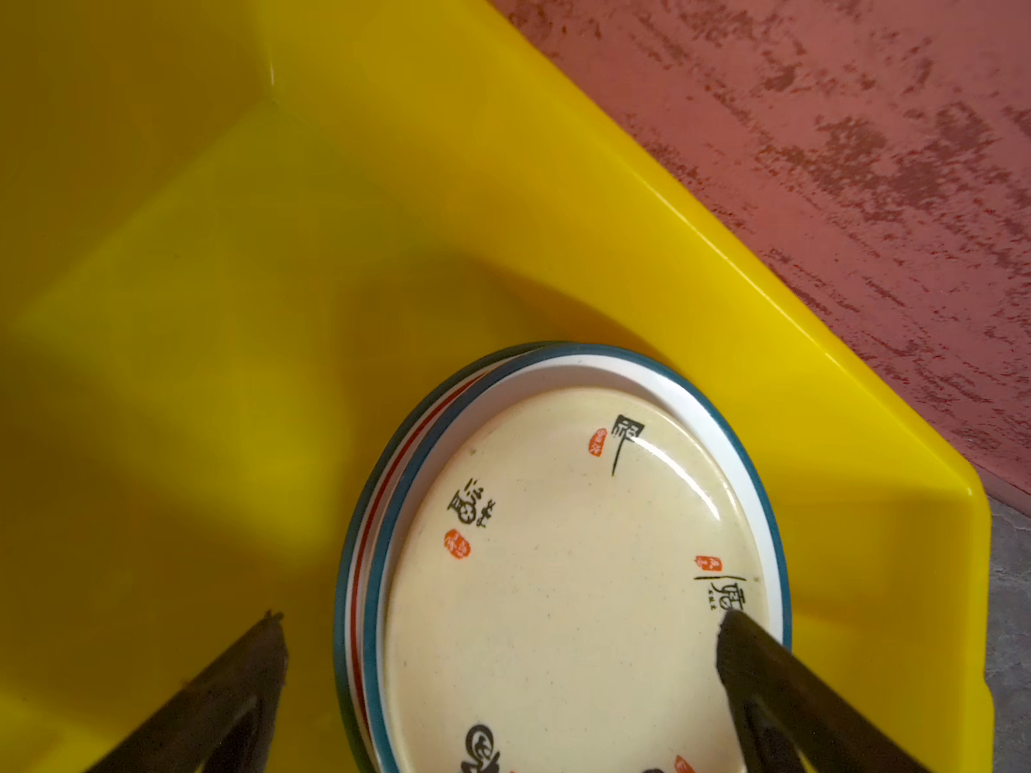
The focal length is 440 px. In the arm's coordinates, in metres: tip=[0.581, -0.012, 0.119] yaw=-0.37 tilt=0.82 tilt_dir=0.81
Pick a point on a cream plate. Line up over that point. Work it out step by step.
Cream plate: pixel (559, 574)
Where the gripper would land: (436, 602)
Error right in the picture ≈ 0.049 m
Error up in the picture ≈ 0.005 m
Picture right, in the arm's axes = (cos(yaw), sin(yaw)) = (cos(-0.37), sin(-0.37)) = (0.932, -0.362)
Picture up, in the arm's axes = (-sin(yaw), cos(yaw)) = (0.362, 0.932)
Move = error right * picture right + error up * picture up = 0.049 * (0.932, -0.362) + 0.005 * (0.362, 0.932) = (0.047, -0.013) m
Target = tip + move = (0.581, -0.012) + (0.047, -0.013) = (0.628, -0.025) m
Length of the move = sqrt(0.047^2 + (-0.013)^2) = 0.049 m
Lined up before the move (within 0.02 m)? 0.049 >= 0.02, so no
